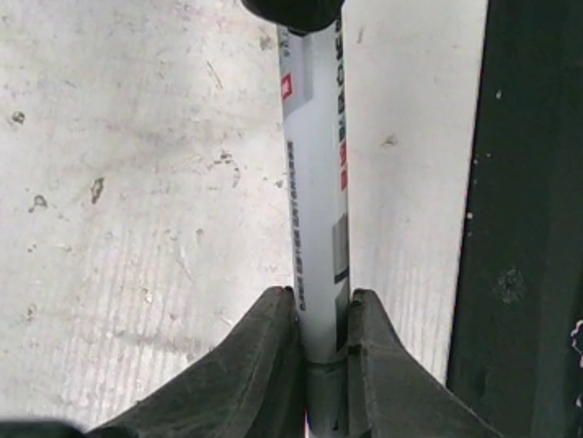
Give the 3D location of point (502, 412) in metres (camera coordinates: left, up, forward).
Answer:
(-0.091, -0.083, 0.297)

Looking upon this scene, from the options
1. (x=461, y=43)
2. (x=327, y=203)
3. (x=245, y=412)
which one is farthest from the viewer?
(x=461, y=43)

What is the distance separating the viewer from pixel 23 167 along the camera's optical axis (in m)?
0.301

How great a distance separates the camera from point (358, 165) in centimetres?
30.8

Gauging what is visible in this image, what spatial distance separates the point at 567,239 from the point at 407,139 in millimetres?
85

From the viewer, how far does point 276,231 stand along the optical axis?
303 mm

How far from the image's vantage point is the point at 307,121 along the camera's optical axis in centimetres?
11.3

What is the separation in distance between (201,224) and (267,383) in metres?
0.212

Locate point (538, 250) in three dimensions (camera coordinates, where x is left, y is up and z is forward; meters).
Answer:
(-0.110, -0.014, 0.307)

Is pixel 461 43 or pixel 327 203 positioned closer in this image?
pixel 327 203

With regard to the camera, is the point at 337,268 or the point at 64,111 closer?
the point at 337,268

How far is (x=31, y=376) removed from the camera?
0.290 meters

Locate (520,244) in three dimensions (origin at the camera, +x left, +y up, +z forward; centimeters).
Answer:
(-10.2, -1.1, 30.7)

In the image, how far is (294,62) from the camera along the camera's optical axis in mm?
110

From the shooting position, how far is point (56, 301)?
11.59 inches

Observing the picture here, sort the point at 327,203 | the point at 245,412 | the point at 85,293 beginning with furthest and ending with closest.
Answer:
the point at 85,293 > the point at 327,203 > the point at 245,412

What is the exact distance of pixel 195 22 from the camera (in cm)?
31.4

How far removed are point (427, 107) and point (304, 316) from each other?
0.209 metres

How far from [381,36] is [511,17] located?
6.3cm

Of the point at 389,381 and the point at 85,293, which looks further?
the point at 85,293

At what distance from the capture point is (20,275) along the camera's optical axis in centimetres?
29.5

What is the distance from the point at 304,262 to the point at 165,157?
195 mm

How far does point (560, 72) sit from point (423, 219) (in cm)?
9.6
